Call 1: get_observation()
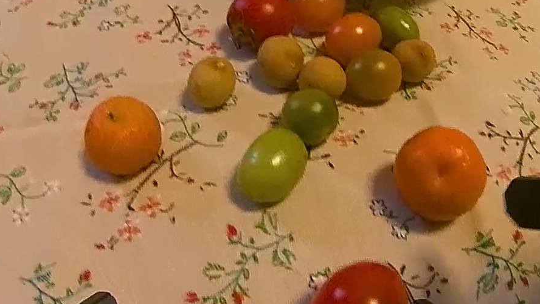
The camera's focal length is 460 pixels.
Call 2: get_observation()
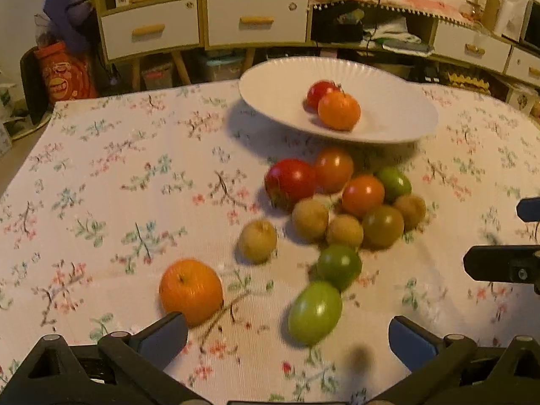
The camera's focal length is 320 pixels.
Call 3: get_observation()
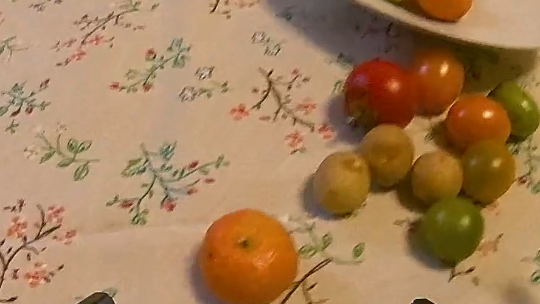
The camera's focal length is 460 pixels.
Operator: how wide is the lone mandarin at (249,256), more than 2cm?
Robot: yes
